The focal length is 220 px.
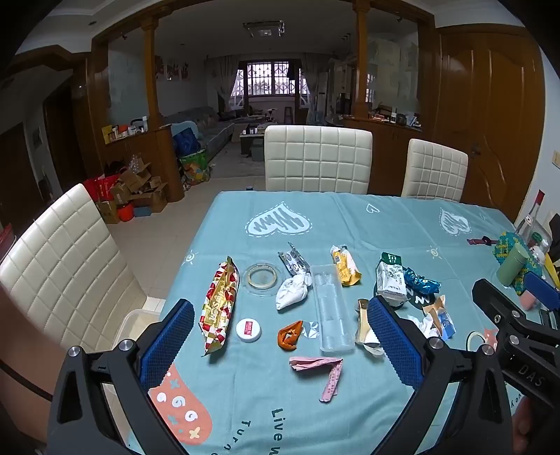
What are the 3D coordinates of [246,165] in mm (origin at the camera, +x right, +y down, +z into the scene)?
(-508, -1087, 3071)

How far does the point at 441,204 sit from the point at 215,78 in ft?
20.084

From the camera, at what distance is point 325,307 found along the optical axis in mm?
359

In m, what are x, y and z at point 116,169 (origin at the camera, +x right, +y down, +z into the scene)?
(-1.793, -0.746, 1.768)

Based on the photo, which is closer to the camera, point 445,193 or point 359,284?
point 359,284

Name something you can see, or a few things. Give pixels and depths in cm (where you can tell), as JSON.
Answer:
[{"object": "white round lid", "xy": [249, 330], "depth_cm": 31.4}, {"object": "table", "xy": [350, 217], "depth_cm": 57.7}, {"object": "clear plastic tray", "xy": [331, 308]}, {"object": "crumpled white bag", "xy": [292, 294], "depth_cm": 35.8}, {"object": "pink paper strip", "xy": [333, 379], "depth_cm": 23.7}, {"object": "long red-and-gold snack packet", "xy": [219, 305], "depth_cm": 34.6}]

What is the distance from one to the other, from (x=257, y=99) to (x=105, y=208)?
489.2 centimetres

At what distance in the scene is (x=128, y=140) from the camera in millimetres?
1727

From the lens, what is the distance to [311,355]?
290 millimetres

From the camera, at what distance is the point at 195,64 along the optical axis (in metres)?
3.604

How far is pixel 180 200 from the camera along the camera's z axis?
7.378ft

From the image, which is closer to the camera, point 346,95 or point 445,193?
point 445,193

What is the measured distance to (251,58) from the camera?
4.194 m

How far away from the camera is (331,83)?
13.181 feet

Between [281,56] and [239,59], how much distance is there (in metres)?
1.119

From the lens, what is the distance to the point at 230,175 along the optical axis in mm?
2747

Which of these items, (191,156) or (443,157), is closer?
(443,157)

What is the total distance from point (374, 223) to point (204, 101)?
5.826m
